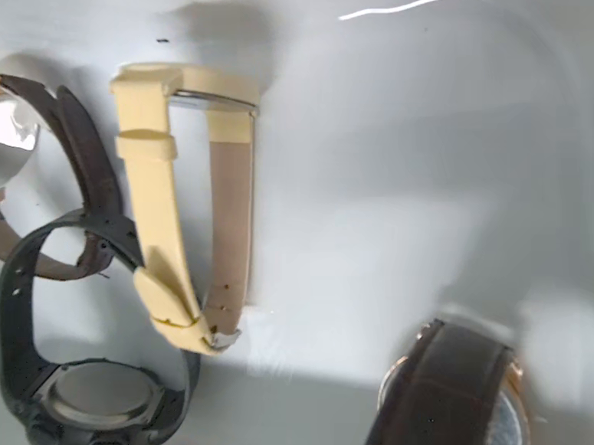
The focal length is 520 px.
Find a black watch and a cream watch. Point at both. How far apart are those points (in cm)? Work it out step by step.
Black watch: pixel (82, 436), depth ~ 15.8 cm
Cream watch: pixel (199, 327), depth ~ 14.3 cm
Gap across the image ~ 5.2 cm
Depth gap = 15.8 - 14.3 = 1.5 cm
Straight-line distance = sqrt(gap across the image**2 + depth gap**2) = sqrt(5.2**2 + 1.5**2) = 5.4 cm
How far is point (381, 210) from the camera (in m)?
0.144
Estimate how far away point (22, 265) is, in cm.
16.5
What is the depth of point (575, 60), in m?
0.114
